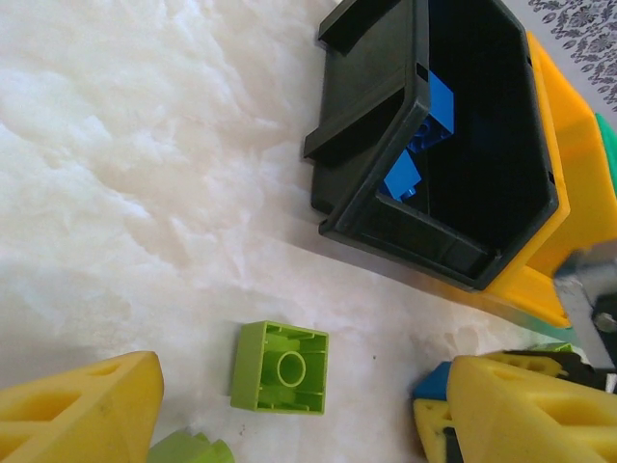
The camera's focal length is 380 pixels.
Estimate how far the black bin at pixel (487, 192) sits to the left or right of the gripper tips. Tell me briefly.
Answer:
Probably 11.4 cm right.
What forward advance puts the fingertips level with the black bin? Tell me briefly.
Answer:
15.5 cm forward.
How far forward until the jaws are level with the yellow-green square brick at pixel (281, 359)? Tell me briefly.
Answer:
Roughly 3.9 cm ahead of the tips.
Left/right offset of the yellow-green square brick at pixel (281, 359) with respect to the end effector? Tell me briefly.
Answer:
0.9 cm left, more or less.
